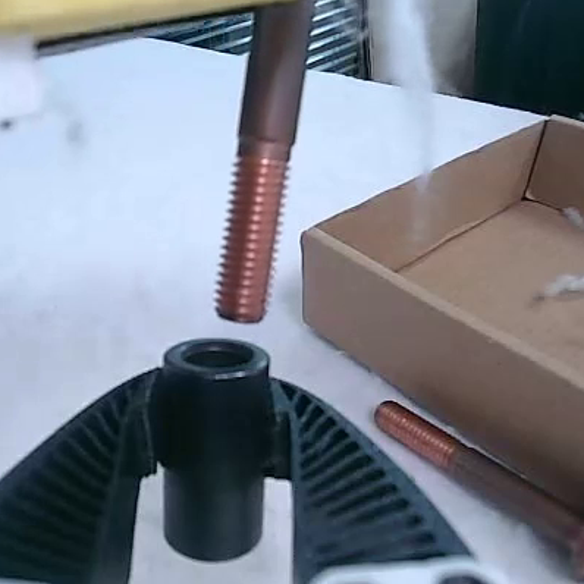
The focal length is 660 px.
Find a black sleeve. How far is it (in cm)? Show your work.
Location: (214, 445)
Endpoints: (212, 339), (212, 561)
Size in pixels = 561 - 339 = 222 px
Physical size ≈ 4.3 cm
Distance = focal length · physical size / size in pixels = 660 · 4.3 / 222 = 12.8 cm
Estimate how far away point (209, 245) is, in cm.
34.3
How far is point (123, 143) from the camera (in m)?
0.45
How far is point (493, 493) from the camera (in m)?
0.20
